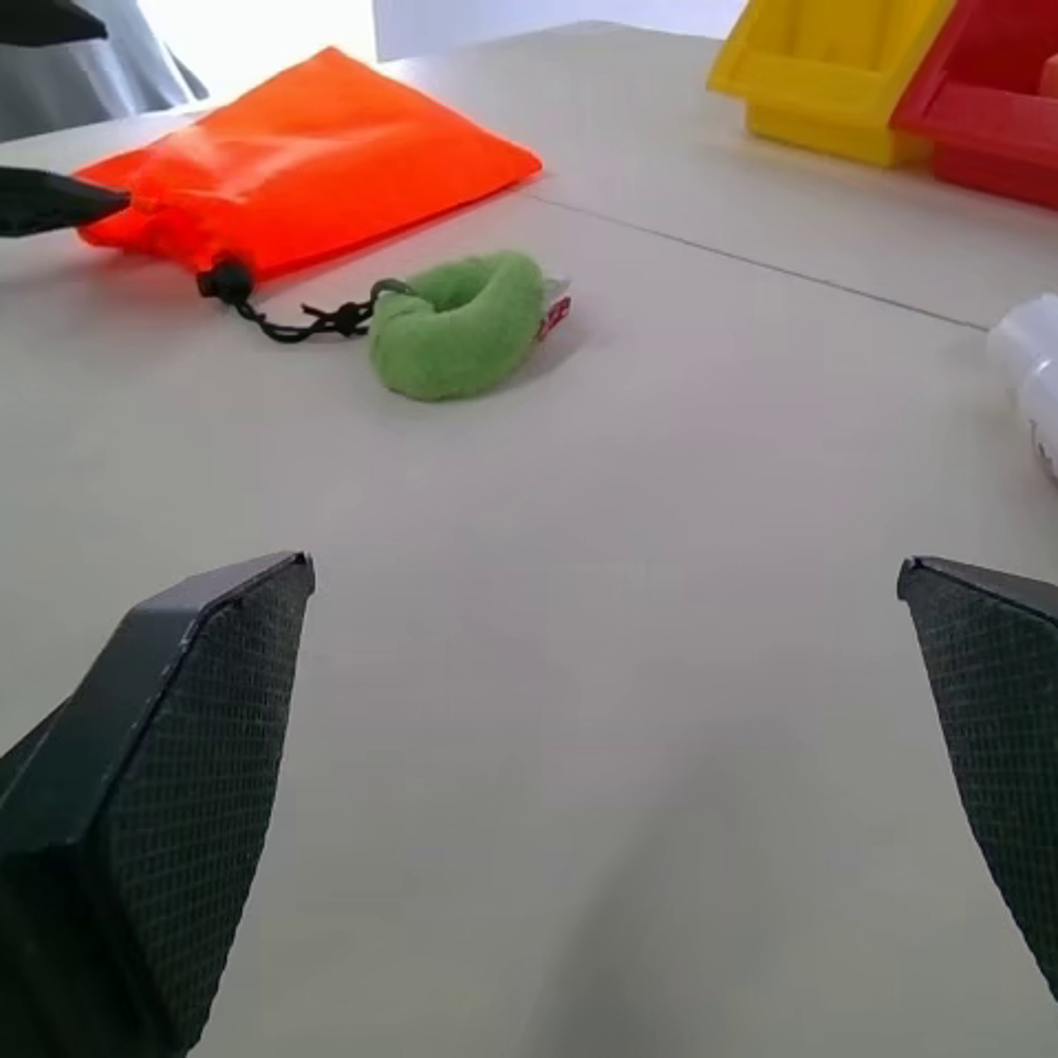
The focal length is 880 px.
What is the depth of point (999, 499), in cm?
22.7
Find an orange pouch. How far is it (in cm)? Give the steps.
Location: (333, 155)
Edge pixels: (100, 245), (444, 107)
Size in the image = sqrt((444 - 100)^2 + (245 - 107)^2) = 371 px
Actual size ≈ 17.5 cm
Depth = focal length * actual size / size in the image = 880 * 17.5 / 371 = 41.5 cm
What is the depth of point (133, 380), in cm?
30.8
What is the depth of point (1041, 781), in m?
0.074
